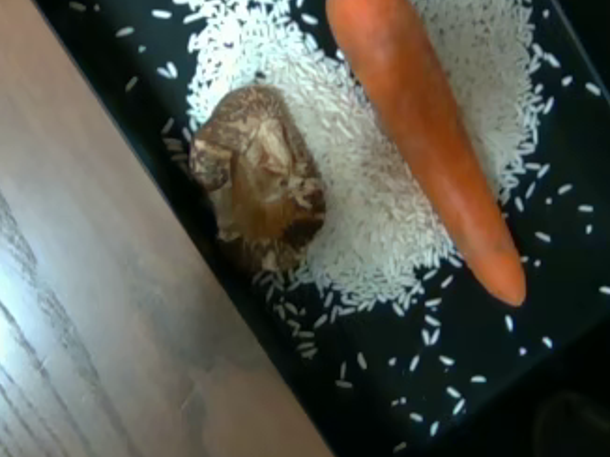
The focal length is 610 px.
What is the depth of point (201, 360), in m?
0.236
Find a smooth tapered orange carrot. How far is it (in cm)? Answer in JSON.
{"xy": [378, 27], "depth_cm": 20.9}
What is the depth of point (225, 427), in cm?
23.9
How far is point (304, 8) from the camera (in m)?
0.231
